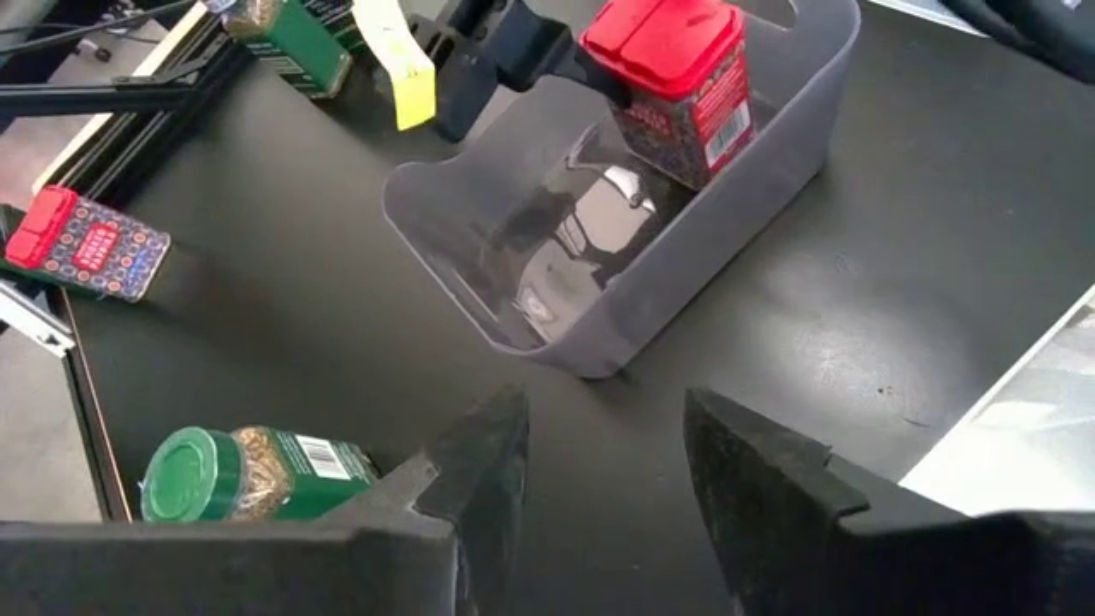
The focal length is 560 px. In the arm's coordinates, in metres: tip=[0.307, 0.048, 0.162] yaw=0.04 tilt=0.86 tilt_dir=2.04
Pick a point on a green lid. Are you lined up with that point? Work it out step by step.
Green lid: at (195, 467)
Where the gripper would land if lowered straight down: (742, 490)
Offset right in the image ≈ -0.196 m
Offset up in the image ≈ 0.005 m
Image right, in the arm's axes = (cos(yaw), sin(yaw)) = (cos(0.04), sin(0.04)) = (0.999, 0.040)
Image up, in the arm's axes = (-sin(yaw), cos(yaw)) = (-0.040, 0.999)
Move = offset right * image right + offset up * image up = -0.196 * (0.999, 0.040) + 0.005 * (-0.040, 0.999) = (-0.196, -0.003) m
Goal = tip + move = (0.307, 0.048) + (-0.196, -0.003) = (0.111, 0.045) m
Length of the move = sqrt((-0.196)^2 + (-0.003)^2) = 0.196 m
Lined up (within 0.02 m)? 0.196 >= 0.02, so no
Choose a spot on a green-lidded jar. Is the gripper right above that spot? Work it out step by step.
Green-lidded jar: at (257, 473)
Where the gripper would land if lowered straight down: (742, 490)
Offset right in the image ≈ -0.186 m
Offset up in the image ≈ 0.005 m
Image right, in the arm's axes = (cos(yaw), sin(yaw)) = (cos(0.04), sin(0.04)) = (0.999, 0.040)
Image up, in the arm's axes = (-sin(yaw), cos(yaw)) = (-0.040, 0.999)
Move = offset right * image right + offset up * image up = -0.186 * (0.999, 0.040) + 0.005 * (-0.040, 0.999) = (-0.186, -0.002) m
Goal = tip + move = (0.307, 0.048) + (-0.186, -0.002) = (0.121, 0.046) m
Length of the move = sqrt((-0.186)^2 + (-0.002)^2) = 0.186 m
Lined up (within 0.02 m)? 0.186 >= 0.02, so no
